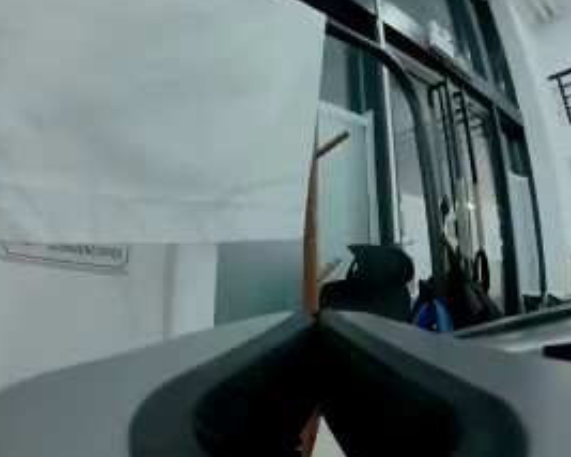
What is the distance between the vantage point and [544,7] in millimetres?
3316

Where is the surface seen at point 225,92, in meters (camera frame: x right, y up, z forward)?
(-0.064, 0.139, 0.313)

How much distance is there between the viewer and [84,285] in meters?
0.598

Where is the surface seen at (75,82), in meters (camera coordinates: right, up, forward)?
(-0.187, 0.119, 0.239)

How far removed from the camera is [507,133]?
307.9cm

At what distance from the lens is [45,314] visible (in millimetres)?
555

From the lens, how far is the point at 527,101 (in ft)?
9.780

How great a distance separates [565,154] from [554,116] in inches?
21.51

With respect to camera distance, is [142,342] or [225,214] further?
[142,342]

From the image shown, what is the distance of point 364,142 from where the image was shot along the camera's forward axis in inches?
62.08

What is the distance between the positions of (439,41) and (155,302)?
7.804 ft

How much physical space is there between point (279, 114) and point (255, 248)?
87.1 centimetres

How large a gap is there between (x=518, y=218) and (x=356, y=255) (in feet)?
8.441

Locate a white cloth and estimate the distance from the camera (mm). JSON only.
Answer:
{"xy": [103, 50], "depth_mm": 249}

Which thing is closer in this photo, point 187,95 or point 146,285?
point 187,95

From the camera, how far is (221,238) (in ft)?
1.047

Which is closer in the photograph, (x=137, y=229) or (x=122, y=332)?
(x=137, y=229)

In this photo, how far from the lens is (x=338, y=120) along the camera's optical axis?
1485 millimetres
